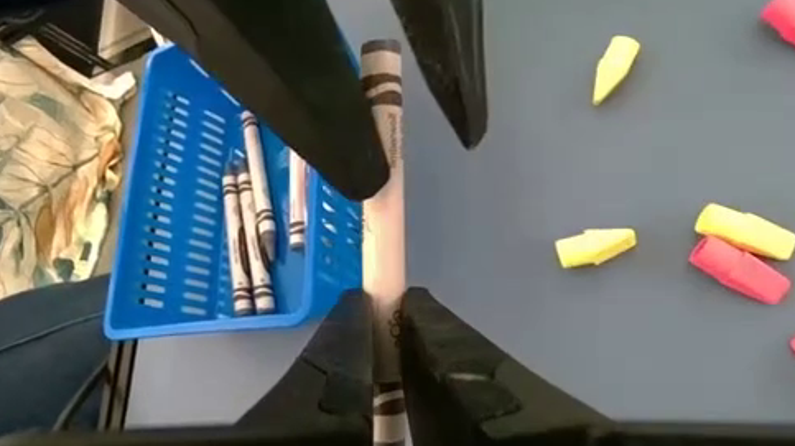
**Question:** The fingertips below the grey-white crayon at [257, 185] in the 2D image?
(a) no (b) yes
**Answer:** (b)

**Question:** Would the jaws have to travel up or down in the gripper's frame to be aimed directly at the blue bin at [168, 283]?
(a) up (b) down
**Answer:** (b)

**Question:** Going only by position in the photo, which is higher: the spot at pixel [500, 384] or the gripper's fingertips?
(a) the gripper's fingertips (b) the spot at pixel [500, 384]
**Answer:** (a)

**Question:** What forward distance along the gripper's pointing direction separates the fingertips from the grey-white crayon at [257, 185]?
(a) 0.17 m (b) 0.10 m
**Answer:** (a)

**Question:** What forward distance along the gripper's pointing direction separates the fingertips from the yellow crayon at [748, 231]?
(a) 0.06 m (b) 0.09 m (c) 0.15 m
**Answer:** (a)

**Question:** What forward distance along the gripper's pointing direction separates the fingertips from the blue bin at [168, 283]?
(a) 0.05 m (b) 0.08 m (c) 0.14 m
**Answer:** (c)

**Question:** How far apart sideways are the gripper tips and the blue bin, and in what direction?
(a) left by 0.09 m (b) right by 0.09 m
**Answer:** (a)

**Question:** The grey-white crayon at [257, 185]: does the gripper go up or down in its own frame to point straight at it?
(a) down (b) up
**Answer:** (a)

